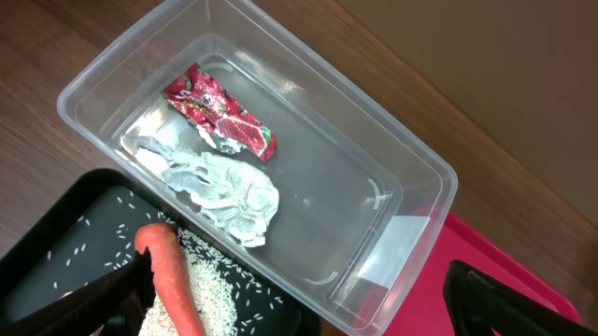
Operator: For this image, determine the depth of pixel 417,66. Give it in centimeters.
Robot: 44.5 cm
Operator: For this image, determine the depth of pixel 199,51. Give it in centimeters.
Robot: 35.4 cm
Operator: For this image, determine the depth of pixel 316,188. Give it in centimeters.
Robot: 36.7 cm
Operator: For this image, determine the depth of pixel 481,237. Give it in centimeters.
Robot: 39.5 cm
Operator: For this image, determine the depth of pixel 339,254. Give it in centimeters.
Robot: 35.7 cm
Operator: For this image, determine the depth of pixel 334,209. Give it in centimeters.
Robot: 36.7 cm
